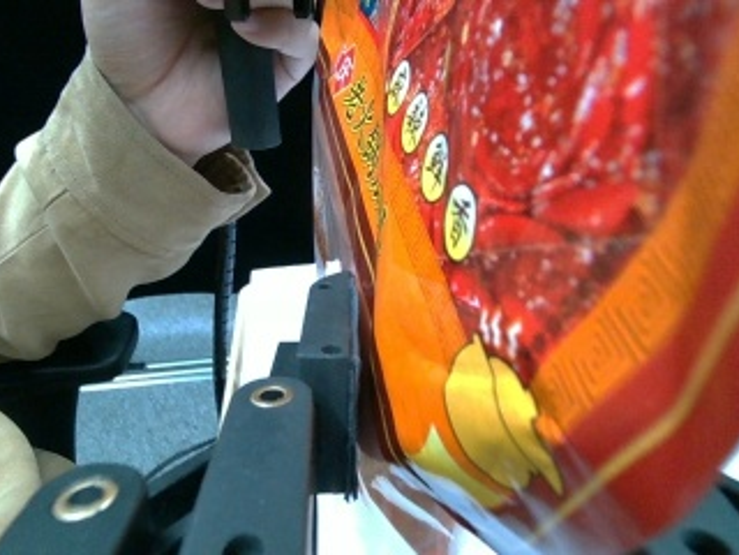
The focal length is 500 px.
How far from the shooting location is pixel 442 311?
7.4 centimetres

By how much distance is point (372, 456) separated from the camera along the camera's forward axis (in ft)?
0.308

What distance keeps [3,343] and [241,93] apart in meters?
0.281

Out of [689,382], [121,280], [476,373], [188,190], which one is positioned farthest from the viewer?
[121,280]

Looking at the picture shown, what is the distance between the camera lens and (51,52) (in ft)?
3.622

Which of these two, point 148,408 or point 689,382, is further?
point 148,408

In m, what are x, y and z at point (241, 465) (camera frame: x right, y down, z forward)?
(-0.015, 0.023, 0.060)

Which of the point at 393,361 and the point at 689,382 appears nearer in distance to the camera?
the point at 689,382

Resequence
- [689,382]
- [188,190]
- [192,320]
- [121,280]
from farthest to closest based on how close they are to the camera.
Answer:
[192,320] → [121,280] → [188,190] → [689,382]

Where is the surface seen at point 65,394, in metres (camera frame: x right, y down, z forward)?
(-0.267, 0.103, 0.433)

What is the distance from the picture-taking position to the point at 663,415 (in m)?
0.046

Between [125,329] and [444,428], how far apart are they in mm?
433

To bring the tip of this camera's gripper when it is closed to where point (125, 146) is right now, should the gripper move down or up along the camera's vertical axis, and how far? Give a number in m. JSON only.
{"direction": "up", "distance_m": 0.074}

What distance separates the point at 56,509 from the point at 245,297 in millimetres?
439

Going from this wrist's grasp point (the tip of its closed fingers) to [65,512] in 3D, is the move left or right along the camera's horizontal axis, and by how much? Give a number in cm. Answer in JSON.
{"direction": "left", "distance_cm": 4.0}

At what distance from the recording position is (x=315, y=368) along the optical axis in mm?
82

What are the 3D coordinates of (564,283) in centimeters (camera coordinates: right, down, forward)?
(2.1, 0.1, 5.4)

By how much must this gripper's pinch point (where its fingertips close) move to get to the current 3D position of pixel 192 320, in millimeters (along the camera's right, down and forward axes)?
(-567, 129, 1468)

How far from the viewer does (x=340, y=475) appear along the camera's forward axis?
0.087m

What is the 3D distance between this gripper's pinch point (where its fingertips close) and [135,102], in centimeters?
20.2

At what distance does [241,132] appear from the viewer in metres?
0.238

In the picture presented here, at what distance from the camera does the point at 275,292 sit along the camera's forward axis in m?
0.487

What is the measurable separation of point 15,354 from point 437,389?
41.3 cm

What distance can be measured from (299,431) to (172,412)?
1330mm

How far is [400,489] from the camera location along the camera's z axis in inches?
3.51

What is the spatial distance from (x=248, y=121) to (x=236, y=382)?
0.717 feet

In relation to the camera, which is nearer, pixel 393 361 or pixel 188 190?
pixel 393 361
